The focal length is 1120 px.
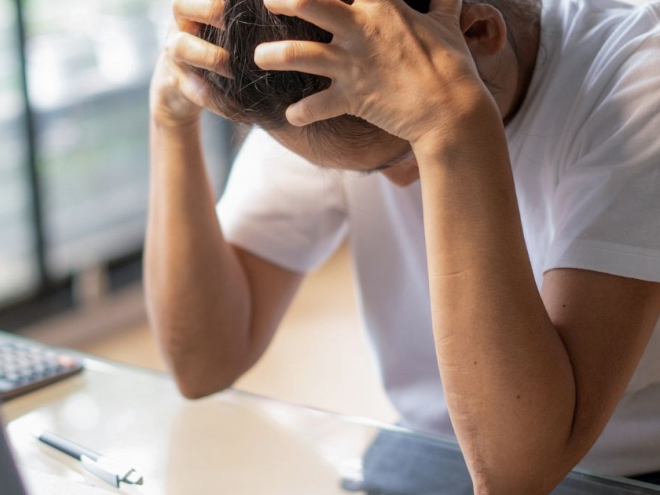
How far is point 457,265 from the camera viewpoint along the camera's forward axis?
2.61ft

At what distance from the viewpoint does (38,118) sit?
2493mm

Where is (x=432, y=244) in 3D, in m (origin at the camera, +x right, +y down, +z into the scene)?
(0.07, 0.00, 0.80)

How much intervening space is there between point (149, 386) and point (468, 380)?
14.3 inches

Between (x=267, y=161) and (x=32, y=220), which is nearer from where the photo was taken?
(x=267, y=161)

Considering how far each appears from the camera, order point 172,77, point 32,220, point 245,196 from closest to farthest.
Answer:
1. point 172,77
2. point 245,196
3. point 32,220

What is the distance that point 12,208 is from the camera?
2492 mm

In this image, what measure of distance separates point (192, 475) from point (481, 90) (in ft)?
1.20

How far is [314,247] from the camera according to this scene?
3.71 feet

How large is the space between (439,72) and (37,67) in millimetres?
1872

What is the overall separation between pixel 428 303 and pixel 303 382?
140 centimetres

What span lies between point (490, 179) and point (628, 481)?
0.24 meters

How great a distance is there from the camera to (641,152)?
853 millimetres

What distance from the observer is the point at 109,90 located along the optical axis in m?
2.69

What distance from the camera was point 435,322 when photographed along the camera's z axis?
0.81m

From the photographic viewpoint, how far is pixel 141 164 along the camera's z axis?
2.82 meters

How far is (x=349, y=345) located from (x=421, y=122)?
6.25 feet

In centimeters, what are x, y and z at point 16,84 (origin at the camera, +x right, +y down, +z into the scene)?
(-69, -36, 242)

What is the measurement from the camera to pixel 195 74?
2.79 feet

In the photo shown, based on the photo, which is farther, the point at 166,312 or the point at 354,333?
the point at 354,333

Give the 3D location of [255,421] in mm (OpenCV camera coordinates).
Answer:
(-65, 150, 972)

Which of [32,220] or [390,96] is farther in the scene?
[32,220]

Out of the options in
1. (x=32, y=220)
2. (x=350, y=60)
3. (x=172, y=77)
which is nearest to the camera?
(x=350, y=60)
